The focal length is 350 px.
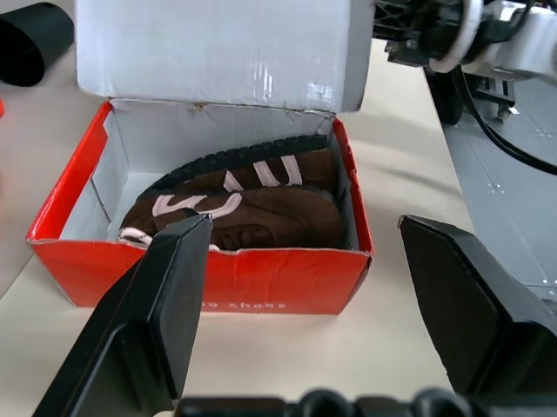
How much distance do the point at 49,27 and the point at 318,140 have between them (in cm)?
35.3

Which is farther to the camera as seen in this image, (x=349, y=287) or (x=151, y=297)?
(x=349, y=287)

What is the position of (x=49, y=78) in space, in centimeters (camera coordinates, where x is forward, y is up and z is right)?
(39.6, 15.3, -26.9)

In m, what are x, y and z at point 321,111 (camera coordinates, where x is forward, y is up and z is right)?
(0.259, 0.074, 0.033)

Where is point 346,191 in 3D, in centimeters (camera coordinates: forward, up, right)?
(23.2, 1.1, 4.6)

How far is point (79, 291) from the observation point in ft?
0.68

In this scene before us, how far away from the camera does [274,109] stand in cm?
25.7

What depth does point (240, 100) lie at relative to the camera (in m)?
0.25

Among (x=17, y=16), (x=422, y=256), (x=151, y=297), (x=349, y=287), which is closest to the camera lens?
(x=151, y=297)

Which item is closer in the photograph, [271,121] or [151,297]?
[151,297]

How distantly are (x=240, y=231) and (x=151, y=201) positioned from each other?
0.06 meters

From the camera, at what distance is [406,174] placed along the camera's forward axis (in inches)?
14.09

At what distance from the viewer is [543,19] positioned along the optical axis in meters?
0.24

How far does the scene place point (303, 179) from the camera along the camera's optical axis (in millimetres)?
248

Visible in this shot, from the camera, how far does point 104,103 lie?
24.2 cm

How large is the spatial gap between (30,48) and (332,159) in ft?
1.25

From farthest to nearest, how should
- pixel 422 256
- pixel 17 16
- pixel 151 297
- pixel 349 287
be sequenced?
pixel 17 16
pixel 349 287
pixel 422 256
pixel 151 297

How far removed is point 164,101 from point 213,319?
0.16 metres

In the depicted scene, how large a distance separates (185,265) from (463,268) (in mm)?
59

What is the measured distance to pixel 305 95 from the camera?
0.838 feet

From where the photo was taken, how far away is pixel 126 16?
0.23 metres

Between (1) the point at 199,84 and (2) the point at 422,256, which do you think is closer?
(2) the point at 422,256

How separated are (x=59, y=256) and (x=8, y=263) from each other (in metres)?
0.10
